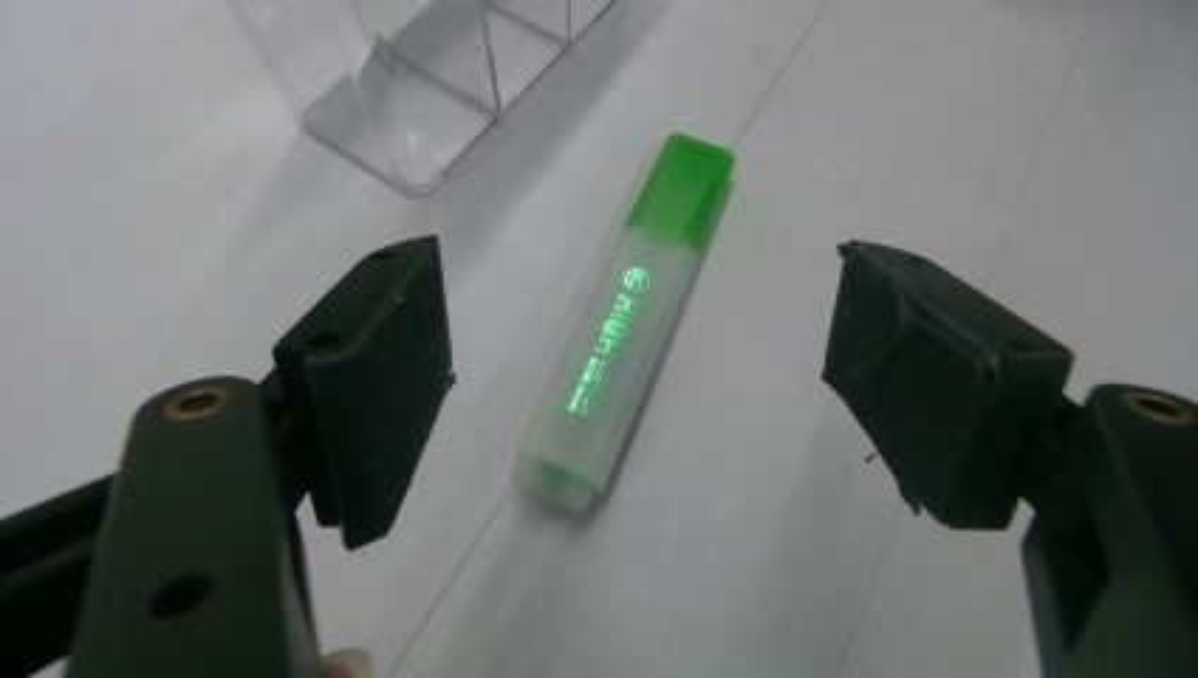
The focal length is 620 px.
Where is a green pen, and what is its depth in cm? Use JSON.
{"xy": [631, 326], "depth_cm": 16.9}
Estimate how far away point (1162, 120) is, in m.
0.219
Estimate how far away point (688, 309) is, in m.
0.186
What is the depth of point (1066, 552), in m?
0.069
